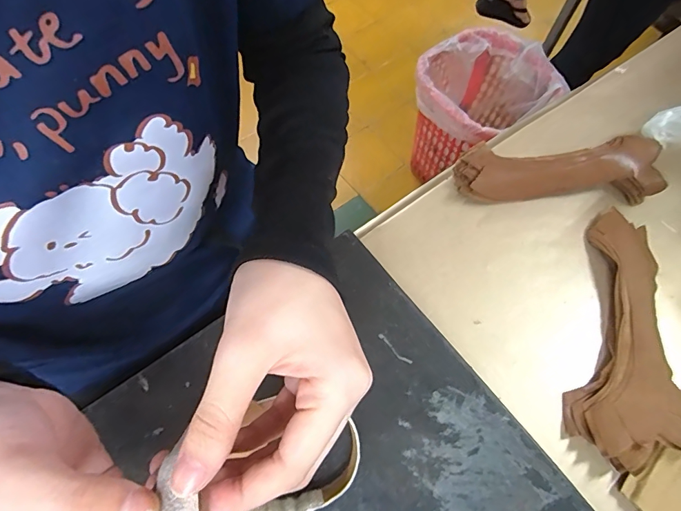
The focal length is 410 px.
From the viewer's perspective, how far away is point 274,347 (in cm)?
16.7

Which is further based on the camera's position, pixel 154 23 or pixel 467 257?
pixel 467 257

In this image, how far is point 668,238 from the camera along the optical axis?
0.40 metres

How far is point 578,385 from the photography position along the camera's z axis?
13.34 inches

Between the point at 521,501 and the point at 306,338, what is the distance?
222 millimetres

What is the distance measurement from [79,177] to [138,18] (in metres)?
0.09

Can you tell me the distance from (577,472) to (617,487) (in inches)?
1.12

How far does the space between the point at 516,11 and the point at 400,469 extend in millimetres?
1406

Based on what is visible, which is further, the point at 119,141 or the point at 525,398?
the point at 525,398

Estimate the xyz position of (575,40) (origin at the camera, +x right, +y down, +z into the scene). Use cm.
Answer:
(60.6, -55.3, 104.0)

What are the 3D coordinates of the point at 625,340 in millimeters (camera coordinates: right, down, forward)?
(242, 72, 342)

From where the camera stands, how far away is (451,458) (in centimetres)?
29.1

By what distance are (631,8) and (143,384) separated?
1.06 metres

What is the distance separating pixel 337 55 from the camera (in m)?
0.34

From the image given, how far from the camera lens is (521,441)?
0.972 ft

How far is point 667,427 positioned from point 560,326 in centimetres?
10.1

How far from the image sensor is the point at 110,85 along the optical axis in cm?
21.2

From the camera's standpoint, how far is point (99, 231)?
0.26 meters

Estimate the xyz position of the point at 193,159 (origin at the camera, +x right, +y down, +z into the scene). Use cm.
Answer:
(-9.5, -6.2, 27.0)

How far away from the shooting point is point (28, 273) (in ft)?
0.81

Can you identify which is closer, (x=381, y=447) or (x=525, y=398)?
(x=381, y=447)

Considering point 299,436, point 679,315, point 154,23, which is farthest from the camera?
point 679,315

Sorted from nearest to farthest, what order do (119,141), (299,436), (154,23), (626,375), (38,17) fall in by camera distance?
1. (299,436)
2. (38,17)
3. (154,23)
4. (119,141)
5. (626,375)
